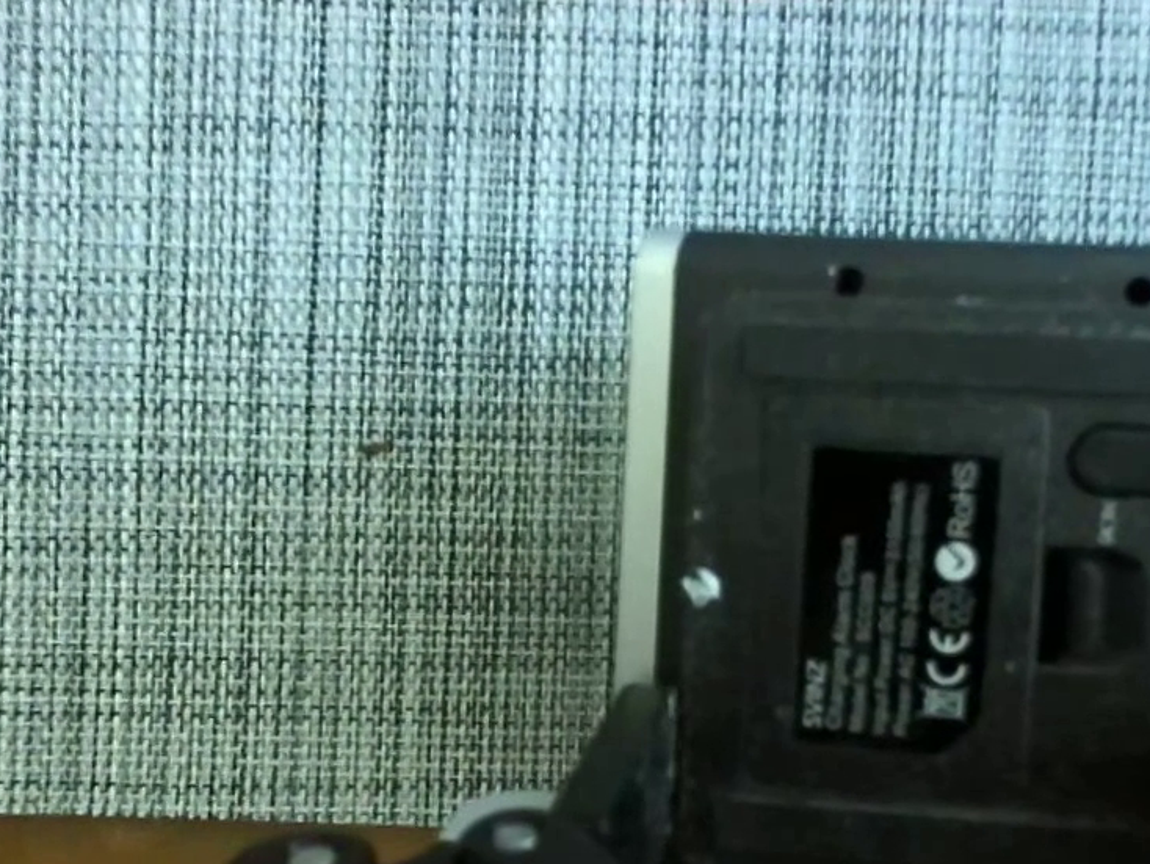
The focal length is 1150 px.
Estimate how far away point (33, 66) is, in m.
0.201
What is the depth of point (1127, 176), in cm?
21.1
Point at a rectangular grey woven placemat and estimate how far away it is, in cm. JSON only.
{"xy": [312, 201], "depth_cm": 20.4}
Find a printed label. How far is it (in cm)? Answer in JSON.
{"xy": [903, 507], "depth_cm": 15.1}
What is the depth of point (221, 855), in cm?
21.2
